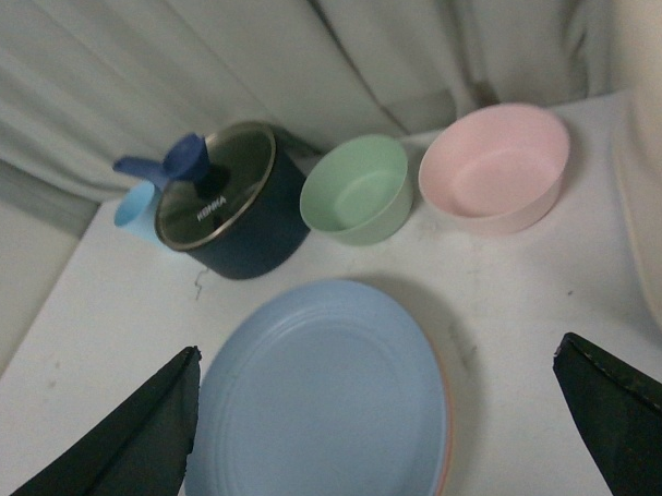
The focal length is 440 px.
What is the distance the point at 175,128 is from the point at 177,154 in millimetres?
117

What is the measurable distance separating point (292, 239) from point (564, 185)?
0.852ft

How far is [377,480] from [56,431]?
44.4cm

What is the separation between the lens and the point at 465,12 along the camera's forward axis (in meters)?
0.321

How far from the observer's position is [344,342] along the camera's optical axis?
0.371 meters

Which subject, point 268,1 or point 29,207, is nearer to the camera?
point 268,1

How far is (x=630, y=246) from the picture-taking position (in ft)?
0.979

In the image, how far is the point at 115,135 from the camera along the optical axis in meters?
0.566

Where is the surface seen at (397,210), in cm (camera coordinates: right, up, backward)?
(5.9, 3.3, -39.1)

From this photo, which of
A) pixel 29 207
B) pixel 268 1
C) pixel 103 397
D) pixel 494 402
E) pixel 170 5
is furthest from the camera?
pixel 29 207

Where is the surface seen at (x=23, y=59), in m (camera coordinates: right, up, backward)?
(-0.330, 0.203, -0.459)

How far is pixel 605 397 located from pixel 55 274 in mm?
838

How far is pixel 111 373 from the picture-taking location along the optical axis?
53.2 centimetres

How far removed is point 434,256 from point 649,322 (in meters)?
0.159

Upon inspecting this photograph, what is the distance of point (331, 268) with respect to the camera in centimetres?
43.7

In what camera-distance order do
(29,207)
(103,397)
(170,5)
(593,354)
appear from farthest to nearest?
1. (29,207)
2. (103,397)
3. (170,5)
4. (593,354)

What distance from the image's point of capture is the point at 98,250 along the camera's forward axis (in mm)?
722

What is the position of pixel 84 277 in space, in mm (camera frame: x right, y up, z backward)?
(-404, -48, -700)

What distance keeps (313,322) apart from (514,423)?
18.2 centimetres

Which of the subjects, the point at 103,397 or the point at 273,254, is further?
the point at 103,397

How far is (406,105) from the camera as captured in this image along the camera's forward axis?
423mm

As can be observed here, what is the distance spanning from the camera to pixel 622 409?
0.252ft

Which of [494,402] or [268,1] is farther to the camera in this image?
[268,1]
